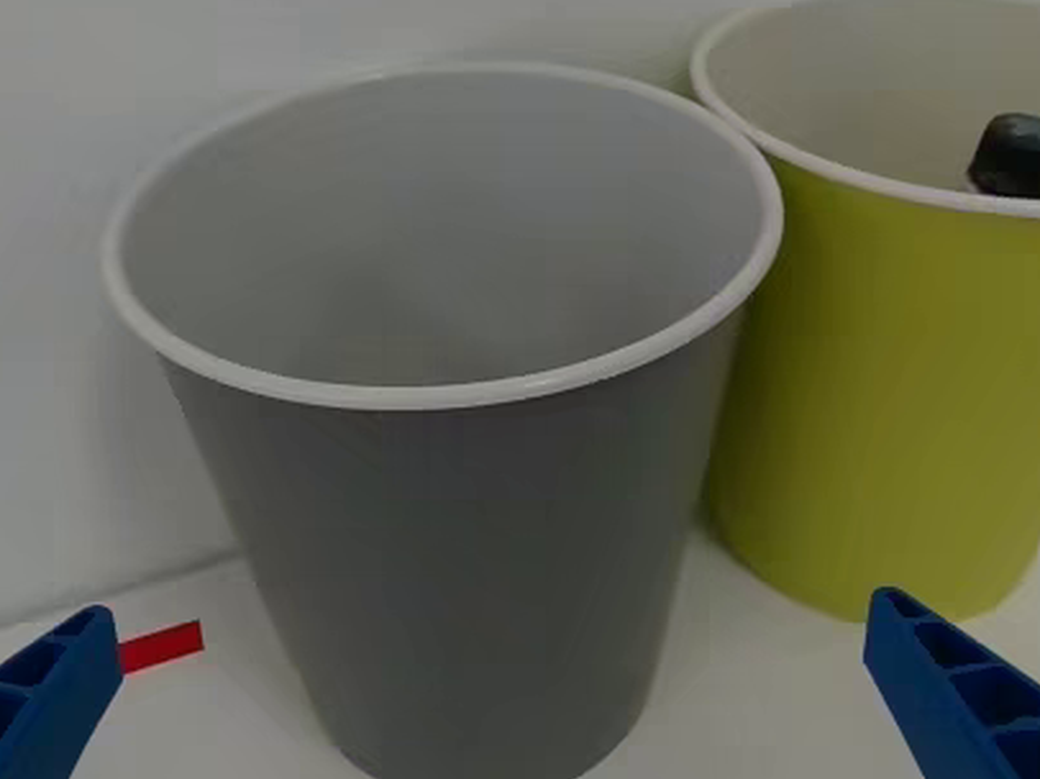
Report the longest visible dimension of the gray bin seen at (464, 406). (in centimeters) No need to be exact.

26 cm

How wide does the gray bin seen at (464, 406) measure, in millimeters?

180 mm

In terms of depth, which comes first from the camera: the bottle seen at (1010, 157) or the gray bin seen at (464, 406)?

The gray bin

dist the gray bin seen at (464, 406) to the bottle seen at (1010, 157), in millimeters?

253 mm

